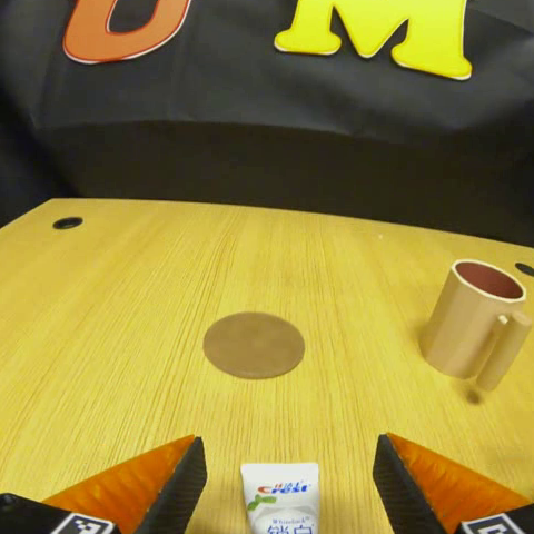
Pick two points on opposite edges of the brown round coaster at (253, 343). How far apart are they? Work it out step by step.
Actual span ~ 8.8 cm
Edge pixels: (204, 345), (304, 345)
Span in pixels = 304 - 204 = 100 px
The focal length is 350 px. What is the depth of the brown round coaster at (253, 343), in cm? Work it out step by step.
Distance from the camera = focal length * actual span / span in pixels = 350 * 8.8 / 100 = 30.8 cm
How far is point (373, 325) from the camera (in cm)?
35.4
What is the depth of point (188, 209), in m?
0.58
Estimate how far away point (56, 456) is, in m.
0.18
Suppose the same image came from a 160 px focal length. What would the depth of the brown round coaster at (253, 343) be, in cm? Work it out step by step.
Distance from the camera = focal length * actual span / span in pixels = 160 * 8.8 / 100 = 14.1 cm
